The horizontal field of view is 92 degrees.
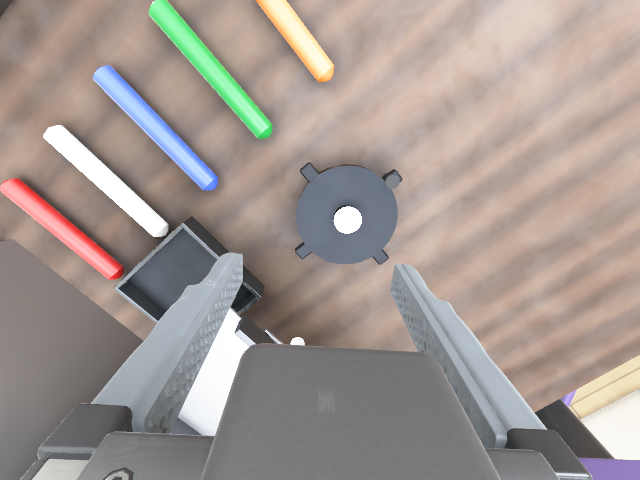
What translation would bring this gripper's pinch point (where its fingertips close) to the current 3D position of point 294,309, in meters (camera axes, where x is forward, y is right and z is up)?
(0.174, -0.027, -0.059)

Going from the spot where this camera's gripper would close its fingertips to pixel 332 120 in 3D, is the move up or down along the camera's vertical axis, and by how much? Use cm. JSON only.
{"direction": "up", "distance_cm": 12.5}

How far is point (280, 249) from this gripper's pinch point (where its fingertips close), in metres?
0.155

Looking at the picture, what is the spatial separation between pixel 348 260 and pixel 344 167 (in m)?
0.085

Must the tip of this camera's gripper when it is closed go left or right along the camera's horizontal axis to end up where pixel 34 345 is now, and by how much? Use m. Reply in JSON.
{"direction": "left", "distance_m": 0.104}

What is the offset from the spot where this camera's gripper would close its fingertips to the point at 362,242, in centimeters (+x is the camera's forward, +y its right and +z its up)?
(11.2, 4.0, 1.6)

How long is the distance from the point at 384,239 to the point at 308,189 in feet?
0.270

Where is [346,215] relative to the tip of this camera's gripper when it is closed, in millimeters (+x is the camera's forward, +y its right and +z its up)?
(95, 24, 39)

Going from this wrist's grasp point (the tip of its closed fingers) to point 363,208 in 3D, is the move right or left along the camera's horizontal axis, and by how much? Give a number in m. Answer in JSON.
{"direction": "right", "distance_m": 0.039}

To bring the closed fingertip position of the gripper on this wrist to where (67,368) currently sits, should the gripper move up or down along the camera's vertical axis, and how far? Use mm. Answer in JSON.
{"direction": "down", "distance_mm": 31}

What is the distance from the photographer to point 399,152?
0.287 metres

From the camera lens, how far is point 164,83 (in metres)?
0.264

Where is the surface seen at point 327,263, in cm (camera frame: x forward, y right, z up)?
(32.4, 0.8, -2.5)

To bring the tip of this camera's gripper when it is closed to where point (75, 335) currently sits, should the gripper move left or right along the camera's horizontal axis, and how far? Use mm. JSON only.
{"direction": "left", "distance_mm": 99}

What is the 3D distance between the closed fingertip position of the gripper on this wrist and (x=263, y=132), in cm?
15.3

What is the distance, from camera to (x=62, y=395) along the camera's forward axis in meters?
0.110

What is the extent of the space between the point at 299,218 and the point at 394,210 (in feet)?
0.275

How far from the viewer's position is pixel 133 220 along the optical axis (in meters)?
0.305

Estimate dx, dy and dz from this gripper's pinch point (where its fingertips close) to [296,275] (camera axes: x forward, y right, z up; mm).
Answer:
(160, -24, -20)

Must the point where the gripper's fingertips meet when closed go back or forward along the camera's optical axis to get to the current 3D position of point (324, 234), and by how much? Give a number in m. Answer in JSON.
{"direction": "forward", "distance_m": 0.109}
